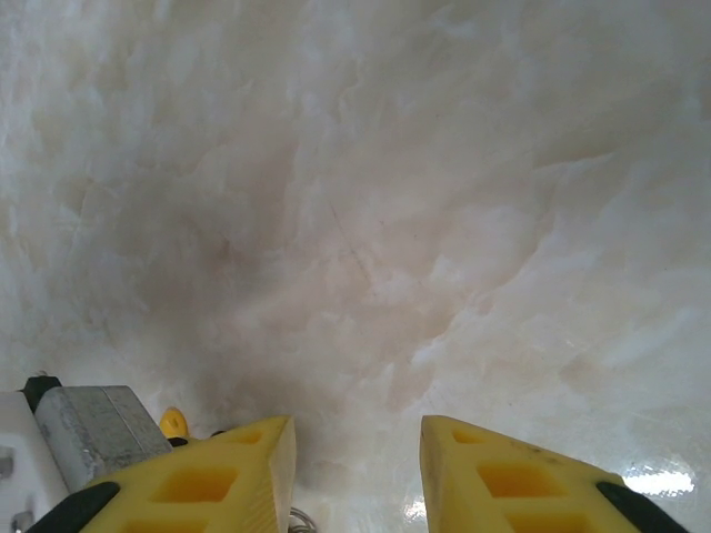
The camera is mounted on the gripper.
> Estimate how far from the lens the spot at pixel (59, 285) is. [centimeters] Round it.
Around 32 centimeters.
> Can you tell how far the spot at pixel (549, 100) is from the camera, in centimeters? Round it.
Around 14 centimeters.
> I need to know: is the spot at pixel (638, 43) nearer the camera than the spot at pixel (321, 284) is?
Yes.
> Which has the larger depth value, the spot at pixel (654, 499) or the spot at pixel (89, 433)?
The spot at pixel (654, 499).
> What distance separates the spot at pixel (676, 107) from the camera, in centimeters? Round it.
Around 12 centimeters.
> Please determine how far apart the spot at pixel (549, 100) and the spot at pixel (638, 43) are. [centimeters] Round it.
Around 3 centimeters.
